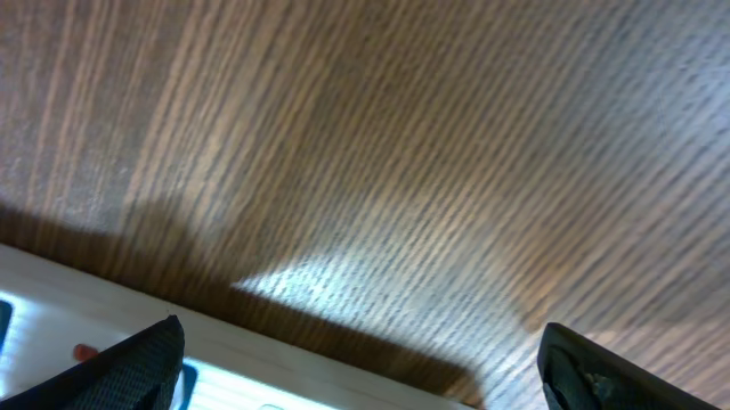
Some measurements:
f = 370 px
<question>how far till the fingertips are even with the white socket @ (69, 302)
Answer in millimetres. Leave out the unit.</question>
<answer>10</answer>
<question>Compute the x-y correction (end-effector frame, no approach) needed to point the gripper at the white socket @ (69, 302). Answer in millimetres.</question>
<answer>82 to the left, 3 up</answer>
